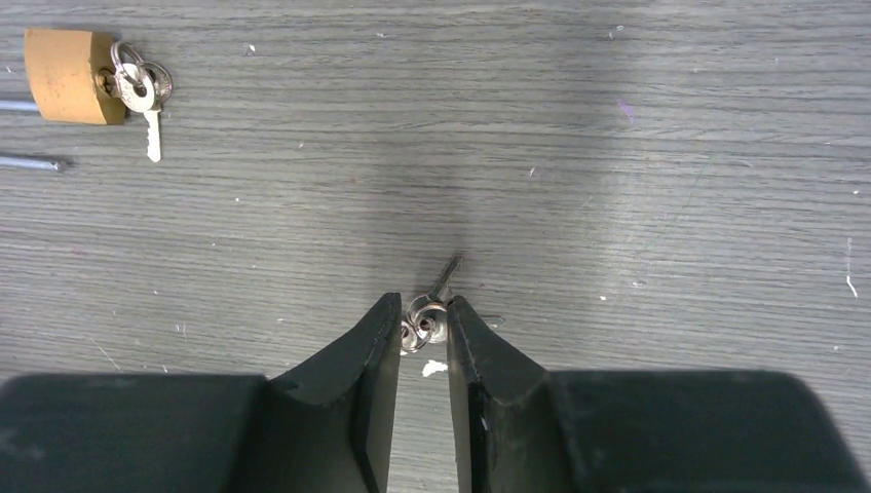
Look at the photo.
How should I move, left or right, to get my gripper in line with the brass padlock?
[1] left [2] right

1

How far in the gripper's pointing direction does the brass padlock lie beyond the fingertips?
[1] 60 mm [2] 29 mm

1

